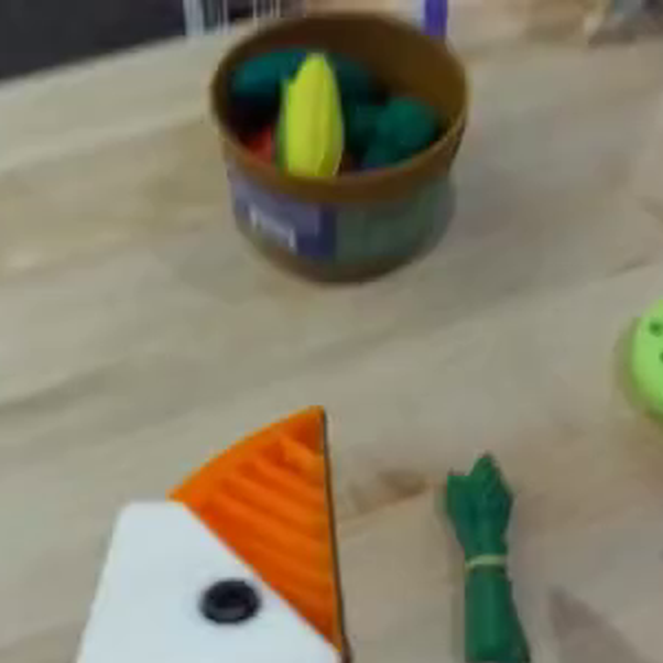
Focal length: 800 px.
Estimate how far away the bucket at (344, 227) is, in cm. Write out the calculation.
Real span ≈ 12.2 cm
Opposite edges: (223, 147), (457, 147)
Span in pixels = 457 − 223 = 234 px
Distance = focal length × real span / span in pixels = 800 × 12.2 / 234 = 41.7 cm
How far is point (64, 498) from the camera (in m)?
0.425
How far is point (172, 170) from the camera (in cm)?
54.6
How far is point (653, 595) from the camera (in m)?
0.389
